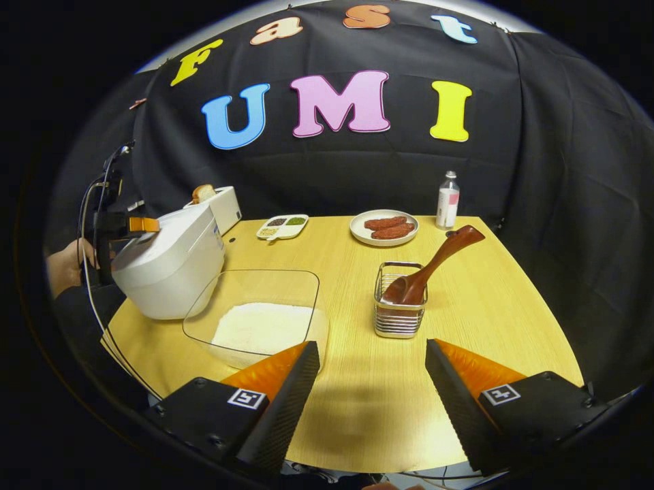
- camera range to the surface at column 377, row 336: 0.325 metres
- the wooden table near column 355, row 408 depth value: 0.211 metres
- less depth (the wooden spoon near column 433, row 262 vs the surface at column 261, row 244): the wooden spoon near column 433, row 262
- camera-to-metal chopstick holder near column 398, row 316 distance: 0.291 metres
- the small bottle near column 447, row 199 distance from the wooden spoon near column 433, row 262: 0.391 metres
